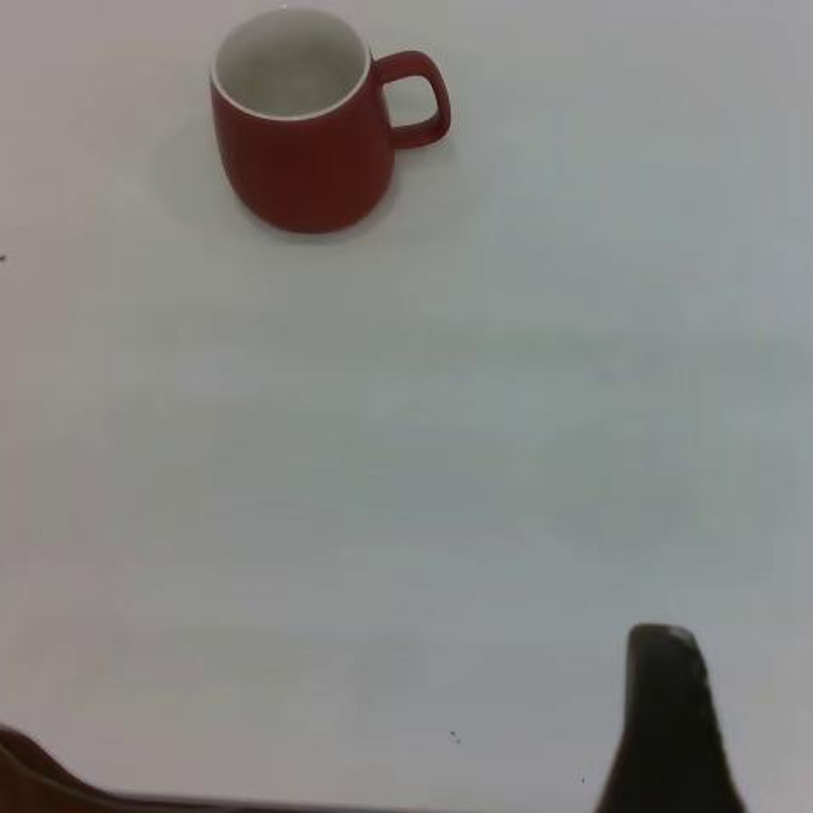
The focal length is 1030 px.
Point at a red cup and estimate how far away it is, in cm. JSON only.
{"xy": [309, 143], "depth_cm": 51.9}
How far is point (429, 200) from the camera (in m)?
0.587
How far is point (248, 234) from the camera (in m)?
0.571
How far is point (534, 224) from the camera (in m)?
0.582
